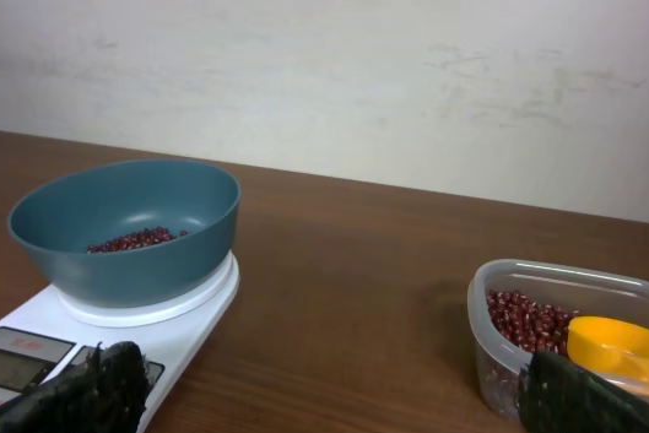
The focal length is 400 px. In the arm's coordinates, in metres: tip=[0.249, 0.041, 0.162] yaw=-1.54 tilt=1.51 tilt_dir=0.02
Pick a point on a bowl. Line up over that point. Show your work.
Bowl: at (128, 233)
Spot straight below the gripper: below the picture
Offset right in the picture ≈ -0.198 m
Offset up in the picture ≈ 0.263 m
Picture right, in the arm's axes = (cos(yaw), sin(yaw)) = (cos(-1.54), sin(-1.54)) = (0.031, -1.000)
Picture up, in the arm's axes = (-sin(yaw), cos(yaw)) = (1.000, 0.031)
Move = offset right × picture right + offset up × picture up = -0.198 × (0.031, -1.000) + 0.263 × (1.000, 0.031) = (0.257, 0.206) m
New position = tip + move = (0.249, 0.041) + (0.257, 0.206) = (0.506, 0.247) m
Distance to move = √(0.257² + 0.206²) = 0.329 m
Lined up to begin with (within 0.02 m)? 0.329 ≥ 0.02, so no
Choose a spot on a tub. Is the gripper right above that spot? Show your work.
Tub: at (526, 321)
Spot straight below the gripper: below the picture
Offset right in the picture ≈ 0.146 m
Offset up in the picture ≈ 0.159 m
Picture right, in the arm's axes = (cos(yaw), sin(yaw)) = (cos(-1.54), sin(-1.54)) = (0.031, -1.000)
Picture up, in the arm's axes = (-sin(yaw), cos(yaw)) = (1.000, 0.031)
Move = offset right × picture right + offset up × picture up = 0.146 × (0.031, -1.000) + 0.159 × (1.000, 0.031) = (0.164, -0.141) m
New position = tip + move = (0.249, 0.041) + (0.164, -0.141) = (0.413, -0.100) m
Distance to move = √(0.164² + (-0.141)²) = 0.216 m
Lined up (within 0.02 m)? 0.216 ≥ 0.02, so no
